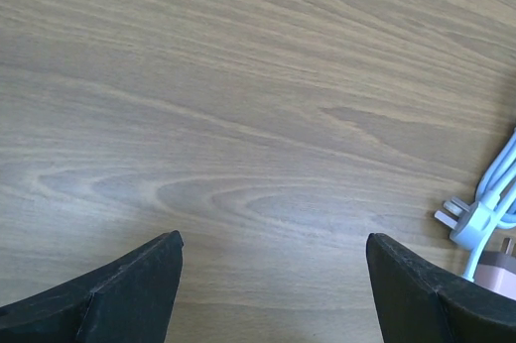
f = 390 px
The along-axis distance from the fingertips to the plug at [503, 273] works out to 6.0 cm.
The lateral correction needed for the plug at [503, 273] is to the right.
